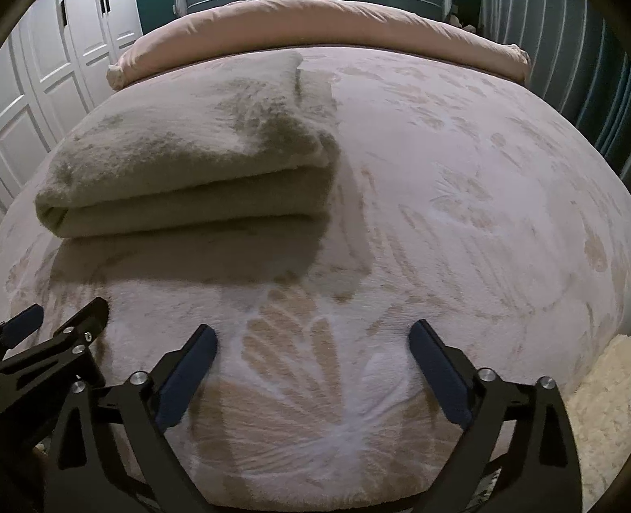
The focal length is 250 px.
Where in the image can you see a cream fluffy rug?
[604,403]

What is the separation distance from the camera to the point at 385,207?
0.509 feet

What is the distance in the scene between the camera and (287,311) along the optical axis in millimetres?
117

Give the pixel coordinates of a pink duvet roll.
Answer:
[312,26]

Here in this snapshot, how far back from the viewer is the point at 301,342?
0.361ft

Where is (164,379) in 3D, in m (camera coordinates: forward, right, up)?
(0.069, -0.053, -0.044)

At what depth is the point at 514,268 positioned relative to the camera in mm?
121

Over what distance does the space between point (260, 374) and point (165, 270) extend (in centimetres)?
8.4

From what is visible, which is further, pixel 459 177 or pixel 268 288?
pixel 459 177

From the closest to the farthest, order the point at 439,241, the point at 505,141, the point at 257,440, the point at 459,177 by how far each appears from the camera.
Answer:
the point at 257,440 < the point at 439,241 < the point at 459,177 < the point at 505,141

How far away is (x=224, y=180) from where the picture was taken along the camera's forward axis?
0.387 feet

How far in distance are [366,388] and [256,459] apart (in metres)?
0.060

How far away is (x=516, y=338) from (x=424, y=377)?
0.059 meters

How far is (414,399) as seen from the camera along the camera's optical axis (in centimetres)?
9.7

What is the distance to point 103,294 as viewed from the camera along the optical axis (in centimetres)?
11.8

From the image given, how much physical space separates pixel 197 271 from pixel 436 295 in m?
0.131

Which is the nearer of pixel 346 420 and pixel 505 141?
pixel 346 420

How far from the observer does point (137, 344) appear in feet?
0.338

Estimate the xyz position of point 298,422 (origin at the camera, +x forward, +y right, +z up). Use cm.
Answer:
(9.3, -0.7, -7.4)
